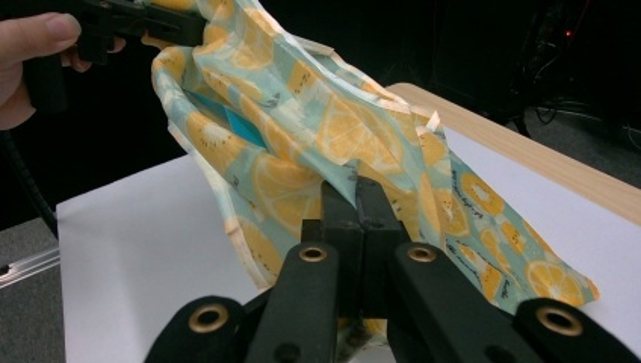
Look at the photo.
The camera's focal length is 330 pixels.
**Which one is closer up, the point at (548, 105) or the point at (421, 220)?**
When the point at (548, 105) and the point at (421, 220) are compared by distance to the camera, the closer is the point at (421, 220).

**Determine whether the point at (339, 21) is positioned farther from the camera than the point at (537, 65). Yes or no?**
no

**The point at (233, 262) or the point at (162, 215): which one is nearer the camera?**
The point at (233, 262) and the point at (162, 215) differ in depth, and the closer of them is the point at (233, 262).

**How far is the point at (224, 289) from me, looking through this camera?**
The range from the camera to the point at (224, 289) is 31 centimeters.

